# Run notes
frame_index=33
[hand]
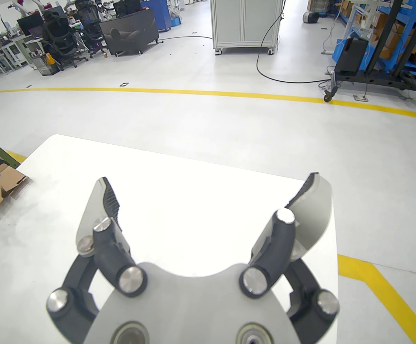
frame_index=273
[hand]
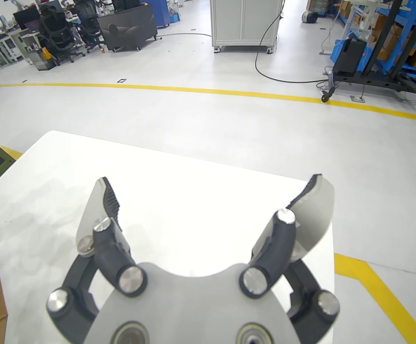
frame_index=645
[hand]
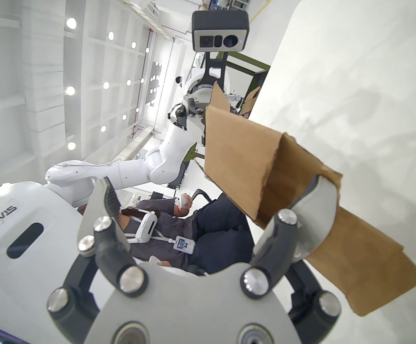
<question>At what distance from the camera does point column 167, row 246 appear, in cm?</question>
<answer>91 centimetres</answer>
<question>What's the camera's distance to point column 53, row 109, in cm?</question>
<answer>368 centimetres</answer>
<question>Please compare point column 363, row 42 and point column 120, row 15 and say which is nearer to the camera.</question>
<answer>point column 363, row 42</answer>
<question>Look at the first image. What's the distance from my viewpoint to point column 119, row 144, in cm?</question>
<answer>140 centimetres</answer>
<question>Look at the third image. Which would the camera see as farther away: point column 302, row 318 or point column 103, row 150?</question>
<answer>point column 103, row 150</answer>
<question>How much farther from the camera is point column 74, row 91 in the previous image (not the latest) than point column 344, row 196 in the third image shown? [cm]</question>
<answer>177 centimetres</answer>
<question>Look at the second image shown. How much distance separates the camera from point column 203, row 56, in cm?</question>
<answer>240 centimetres</answer>
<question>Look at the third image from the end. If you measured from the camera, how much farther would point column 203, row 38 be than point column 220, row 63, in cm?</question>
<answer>76 centimetres</answer>
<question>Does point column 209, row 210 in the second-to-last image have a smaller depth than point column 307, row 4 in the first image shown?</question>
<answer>yes</answer>
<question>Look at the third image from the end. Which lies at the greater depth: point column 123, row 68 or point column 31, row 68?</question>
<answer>point column 31, row 68</answer>
